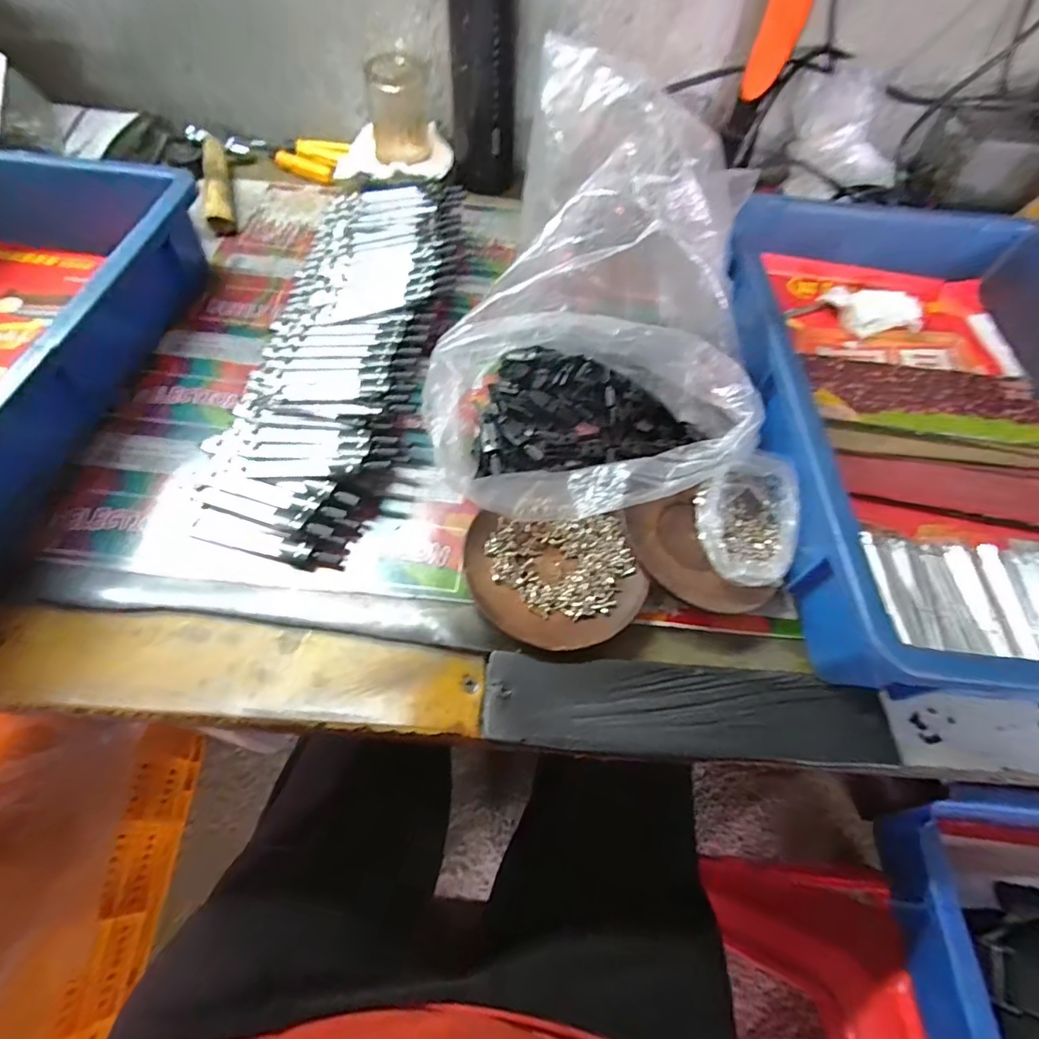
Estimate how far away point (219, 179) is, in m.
0.512
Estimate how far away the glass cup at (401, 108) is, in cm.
53.2
